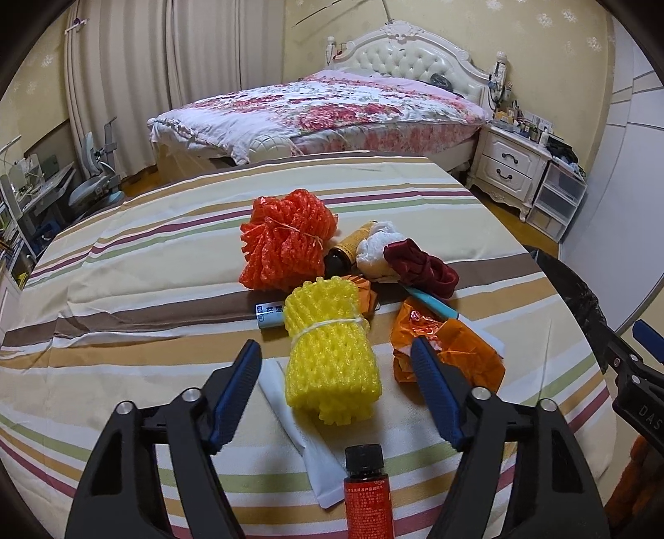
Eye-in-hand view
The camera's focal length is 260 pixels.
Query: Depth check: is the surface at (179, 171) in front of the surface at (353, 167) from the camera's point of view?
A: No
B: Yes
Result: A
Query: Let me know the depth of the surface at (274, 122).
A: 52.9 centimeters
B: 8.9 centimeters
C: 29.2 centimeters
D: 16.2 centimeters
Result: A
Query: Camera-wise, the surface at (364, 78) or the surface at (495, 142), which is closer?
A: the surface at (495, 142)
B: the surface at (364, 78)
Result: A
